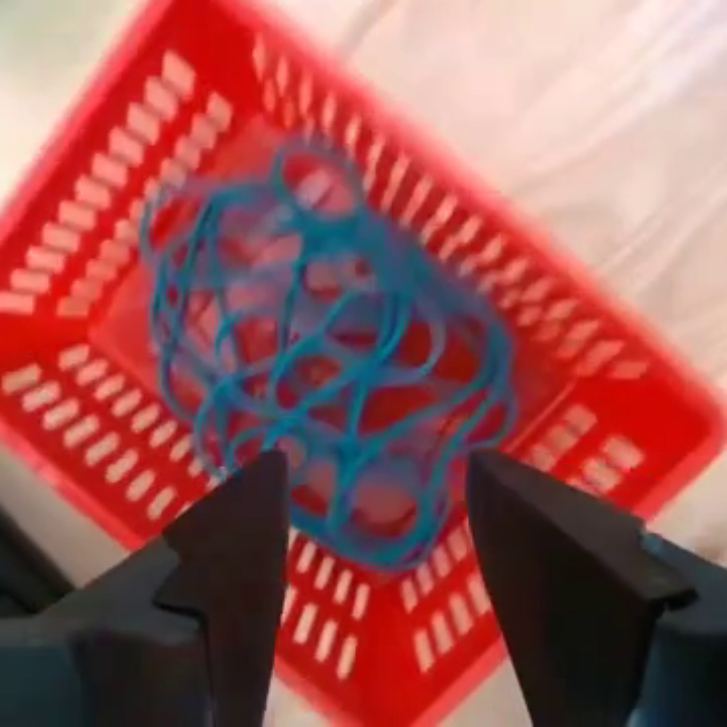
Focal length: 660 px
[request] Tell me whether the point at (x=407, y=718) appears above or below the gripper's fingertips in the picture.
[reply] In the picture, the point at (x=407, y=718) is below the gripper's fingertips.
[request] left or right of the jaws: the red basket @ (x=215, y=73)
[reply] My answer: left.
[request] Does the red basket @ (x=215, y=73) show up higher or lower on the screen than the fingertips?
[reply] The red basket @ (x=215, y=73) is higher in the picture.
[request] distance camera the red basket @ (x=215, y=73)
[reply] Maybe 16.2 centimetres.
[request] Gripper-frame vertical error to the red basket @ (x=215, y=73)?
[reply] The red basket @ (x=215, y=73) is 6.9 centimetres up.
